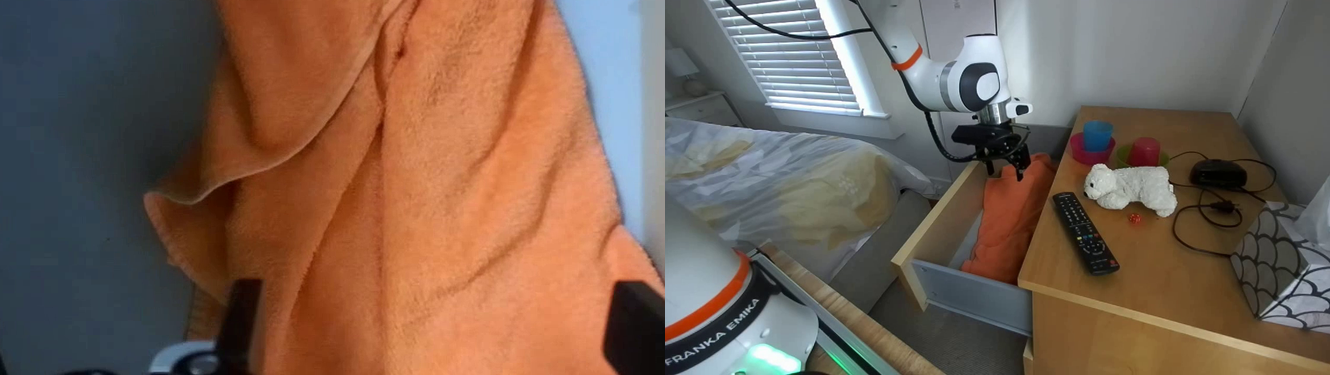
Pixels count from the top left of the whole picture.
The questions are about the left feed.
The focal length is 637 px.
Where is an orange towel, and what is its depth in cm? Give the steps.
Location: (473, 178)
Edges: (164, 184), (613, 184)
Size in pixels = 613 - 164 = 449 px
Real size ≈ 25.4 cm
Distance from the camera = focal length · real size / size in pixels = 637 · 25.4 / 449 = 36.0 cm
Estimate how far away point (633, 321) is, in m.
0.146
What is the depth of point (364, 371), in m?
0.346
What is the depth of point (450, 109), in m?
0.324
